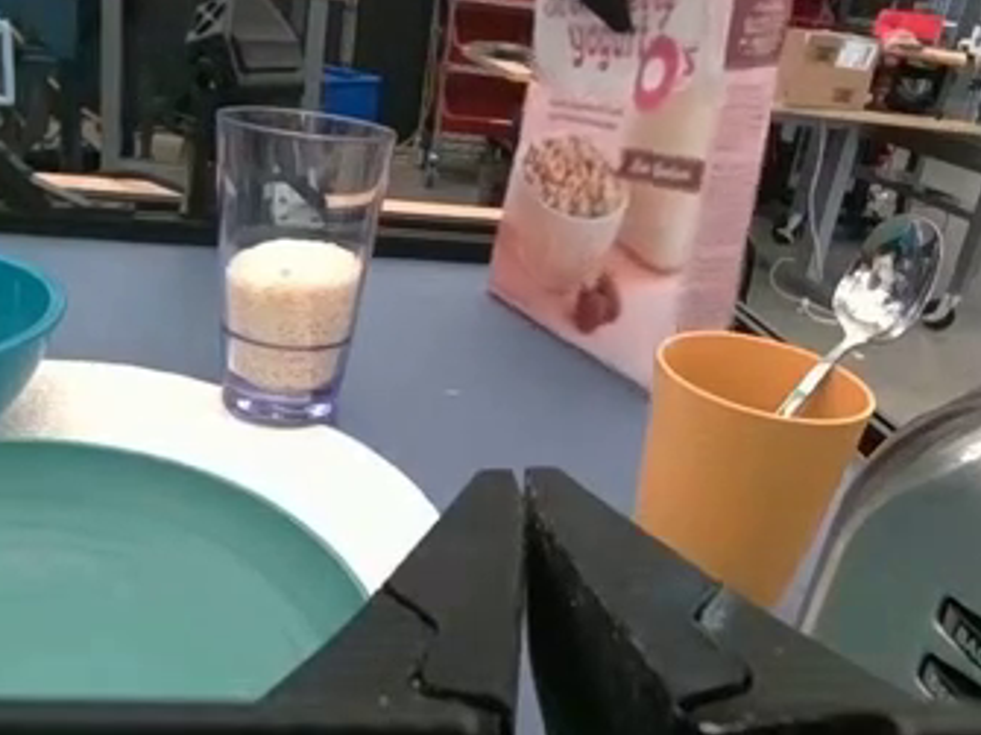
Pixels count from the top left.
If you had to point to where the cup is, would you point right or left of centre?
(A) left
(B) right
A

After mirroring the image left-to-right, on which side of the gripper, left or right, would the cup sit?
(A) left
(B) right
B

